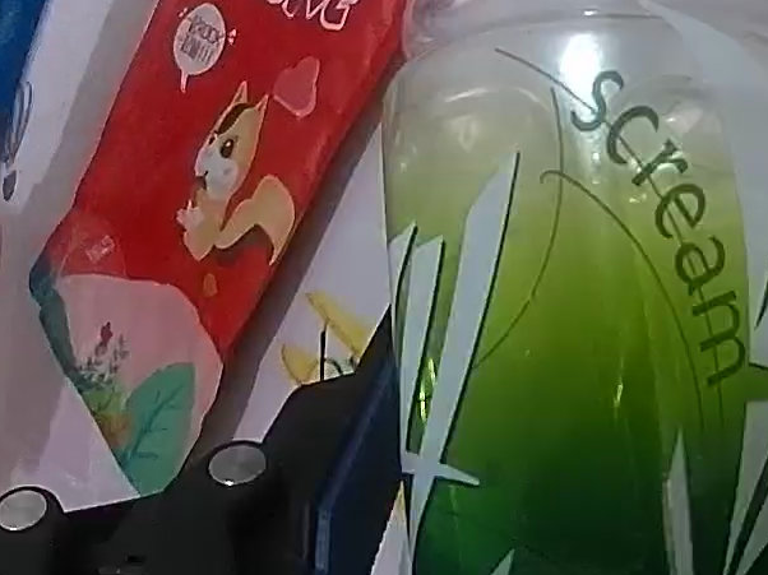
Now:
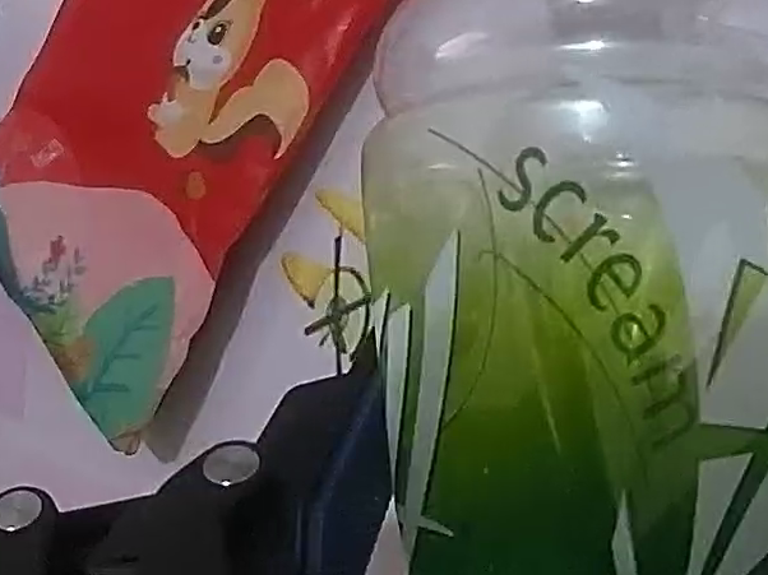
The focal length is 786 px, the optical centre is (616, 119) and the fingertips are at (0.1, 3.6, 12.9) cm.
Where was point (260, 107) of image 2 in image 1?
[257, 219]
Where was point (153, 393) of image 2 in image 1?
[177, 463]
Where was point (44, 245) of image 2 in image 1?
[95, 330]
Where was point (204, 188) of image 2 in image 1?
[216, 288]
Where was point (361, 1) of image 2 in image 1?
[333, 123]
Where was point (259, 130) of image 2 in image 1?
[257, 239]
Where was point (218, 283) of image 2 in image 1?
[225, 371]
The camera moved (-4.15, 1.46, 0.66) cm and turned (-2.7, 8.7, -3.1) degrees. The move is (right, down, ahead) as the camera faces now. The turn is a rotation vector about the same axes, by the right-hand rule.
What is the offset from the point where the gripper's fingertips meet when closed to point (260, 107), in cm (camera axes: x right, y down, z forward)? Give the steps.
In image 1: (257, 219)
Lens distortion: noticeable, but triangulation still works here
Without the rotation = (257, 219) rotated by (2.7, -8.7, 3.1) degrees = (98, 164)
Shift in x = 98 − 260 = -162 px
Pixels from centre = 98 − 616 = -518 px
Depth = (focal length × move right − pixels from centre × move ahead) / shift = (786 × (-4.15) − (-518) × 0.66) / (-162) = (-3261.9 − (-341.88)) / (-162) = -2920.02 / (-162) = 18.0 cm
Right of the camera ≈ -8.8 cm
Down from the camera ≈ -0.3 cm
Offset = (right, down, depth) − fingertips = (-8.8, -0.3, 18.0) − (0.1, 3.6, 12.9) = (-8.9, -3.9, 5.1) cm
Is that point where the fingertips would close? no
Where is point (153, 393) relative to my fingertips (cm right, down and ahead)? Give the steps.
In image 1: (177, 463)
Lens distortion: too large to triangulate
Depth by eye ≈ 15.4 cm
Right of the camera ≈ -10.9 cm
Down from the camera ≈ 6.5 cm
Offset = (right, down, depth) − fingertips = (-10.9, 6.5, 15.4) − (0.1, 3.6, 12.9) = (-11.0, 2.9, 2.5) cm
Is that point where the fingertips would close? no
